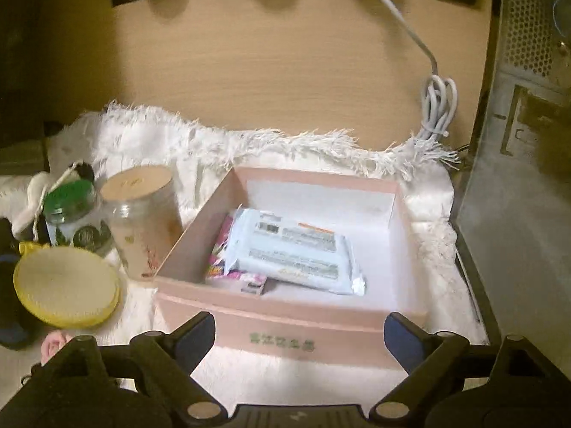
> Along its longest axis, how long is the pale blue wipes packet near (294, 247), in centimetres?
13.0 centimetres
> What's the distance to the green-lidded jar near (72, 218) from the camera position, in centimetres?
27.8 centimetres
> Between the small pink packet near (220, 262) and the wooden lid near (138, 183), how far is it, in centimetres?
10.6 centimetres
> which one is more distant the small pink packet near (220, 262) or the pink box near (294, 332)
the small pink packet
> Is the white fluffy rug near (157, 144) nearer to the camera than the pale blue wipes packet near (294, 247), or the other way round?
the pale blue wipes packet
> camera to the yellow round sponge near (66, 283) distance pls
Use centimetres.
24.1 centimetres
